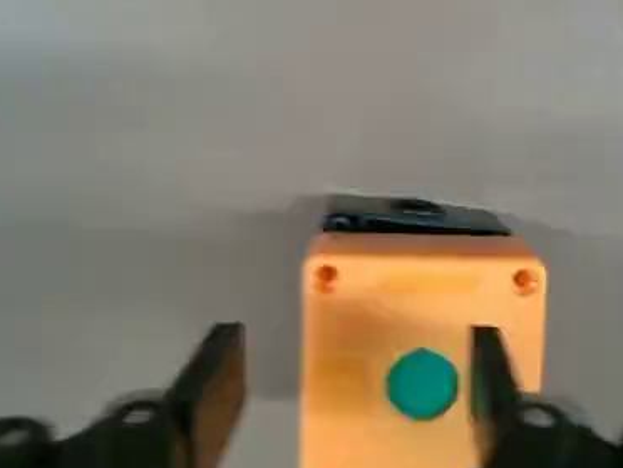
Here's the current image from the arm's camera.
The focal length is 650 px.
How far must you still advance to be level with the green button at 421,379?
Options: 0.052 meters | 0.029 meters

0.029 meters

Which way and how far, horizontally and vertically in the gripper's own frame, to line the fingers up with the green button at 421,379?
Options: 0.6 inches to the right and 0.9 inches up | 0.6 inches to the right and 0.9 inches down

0.6 inches to the right and 0.9 inches down

